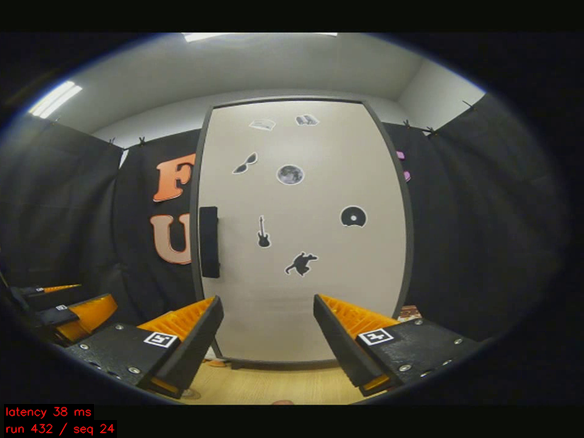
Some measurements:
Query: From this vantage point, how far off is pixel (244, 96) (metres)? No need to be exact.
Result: 1.13 m.
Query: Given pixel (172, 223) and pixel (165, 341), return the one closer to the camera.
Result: Pixel (165, 341).
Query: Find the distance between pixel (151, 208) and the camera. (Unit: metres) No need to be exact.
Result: 0.58 m.
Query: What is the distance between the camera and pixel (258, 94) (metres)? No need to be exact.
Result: 1.14 m.
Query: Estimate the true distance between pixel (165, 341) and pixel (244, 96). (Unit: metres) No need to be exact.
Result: 1.55 m.
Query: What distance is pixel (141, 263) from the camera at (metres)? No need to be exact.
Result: 0.57 m.
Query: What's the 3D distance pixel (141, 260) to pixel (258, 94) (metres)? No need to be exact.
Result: 1.41 m.
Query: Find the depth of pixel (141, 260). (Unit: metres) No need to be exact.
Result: 0.57 m.
